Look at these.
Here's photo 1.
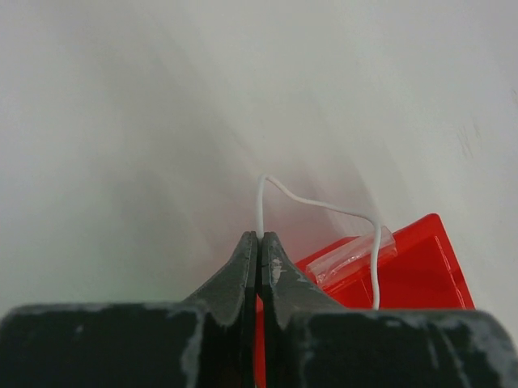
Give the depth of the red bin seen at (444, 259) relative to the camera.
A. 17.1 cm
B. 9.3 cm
A
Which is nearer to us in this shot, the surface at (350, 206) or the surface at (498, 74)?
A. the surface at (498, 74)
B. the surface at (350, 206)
B
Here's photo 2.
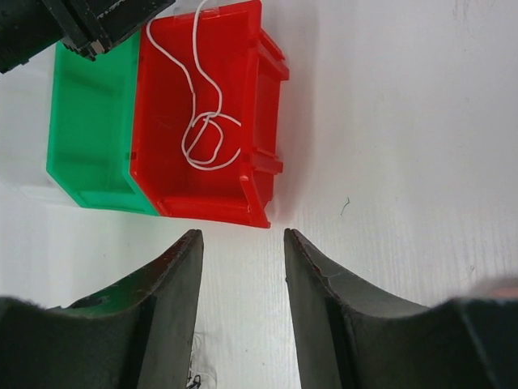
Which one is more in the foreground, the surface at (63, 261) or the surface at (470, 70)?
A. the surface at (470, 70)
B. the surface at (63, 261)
A
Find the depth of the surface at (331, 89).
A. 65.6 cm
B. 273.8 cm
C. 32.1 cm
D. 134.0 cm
C
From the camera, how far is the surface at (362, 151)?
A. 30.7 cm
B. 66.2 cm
A
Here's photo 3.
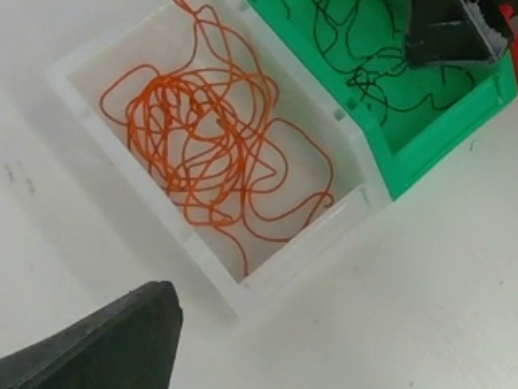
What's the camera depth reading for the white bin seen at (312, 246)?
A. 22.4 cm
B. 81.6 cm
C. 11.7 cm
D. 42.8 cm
D
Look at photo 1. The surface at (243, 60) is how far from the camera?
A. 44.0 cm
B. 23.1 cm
B
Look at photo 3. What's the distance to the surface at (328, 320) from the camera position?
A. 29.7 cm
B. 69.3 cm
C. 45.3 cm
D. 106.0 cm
C
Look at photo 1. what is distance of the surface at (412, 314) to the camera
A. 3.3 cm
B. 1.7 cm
A
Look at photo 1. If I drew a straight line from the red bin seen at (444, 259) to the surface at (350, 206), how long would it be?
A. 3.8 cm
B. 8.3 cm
B
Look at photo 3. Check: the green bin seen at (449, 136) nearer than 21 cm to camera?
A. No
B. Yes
A
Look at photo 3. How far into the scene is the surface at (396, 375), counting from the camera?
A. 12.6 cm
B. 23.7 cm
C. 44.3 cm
C
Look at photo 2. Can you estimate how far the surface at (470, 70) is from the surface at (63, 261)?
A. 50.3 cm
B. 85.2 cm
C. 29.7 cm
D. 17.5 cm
A
